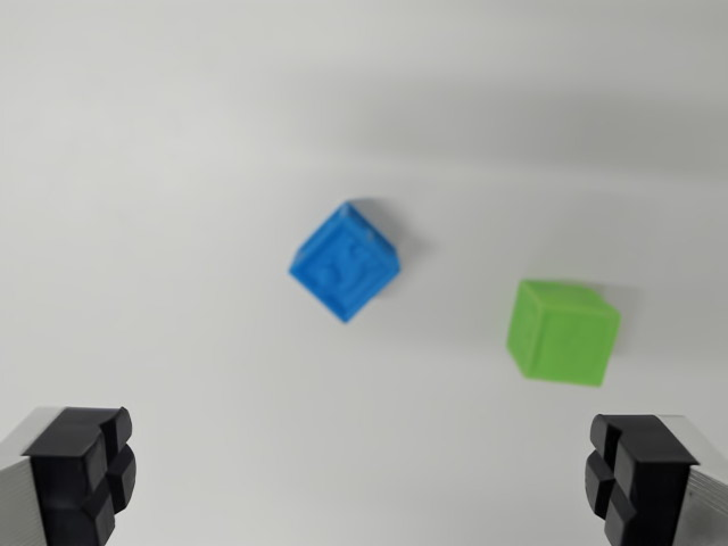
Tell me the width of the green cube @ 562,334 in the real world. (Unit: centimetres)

7.1

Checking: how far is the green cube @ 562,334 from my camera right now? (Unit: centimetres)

39.2

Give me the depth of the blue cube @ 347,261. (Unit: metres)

0.380

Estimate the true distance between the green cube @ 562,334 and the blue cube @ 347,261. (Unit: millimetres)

154

